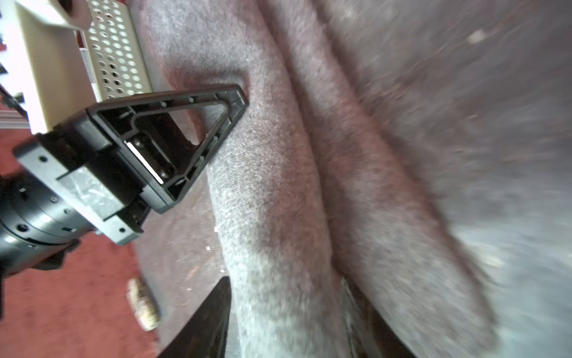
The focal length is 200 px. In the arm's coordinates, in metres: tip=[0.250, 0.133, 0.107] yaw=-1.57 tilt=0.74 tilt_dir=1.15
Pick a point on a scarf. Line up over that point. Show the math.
Scarf: at (271, 186)
Going straight down, the gripper lands at: (300, 275)
Gap right in the image ≈ -0.027 m
Gap up in the image ≈ 0.040 m
Image right, in the arm's axes = (cos(yaw), sin(yaw)) = (cos(-1.57), sin(-1.57)) = (0.001, -1.000)
Image up, in the arm's axes = (-sin(yaw), cos(yaw)) = (1.000, 0.001)
Move = gap right × image right + gap up × image up = -0.027 × (0.001, -1.000) + 0.040 × (1.000, 0.001) = (0.040, 0.027) m
Target = tip + move = (0.250, 0.133) + (0.040, 0.027) = (0.290, 0.160) m
Distance to move = √(0.040² + 0.027²) = 0.048 m
Lined up before the move (within 0.02 m)? 0.048 ≥ 0.02, so no
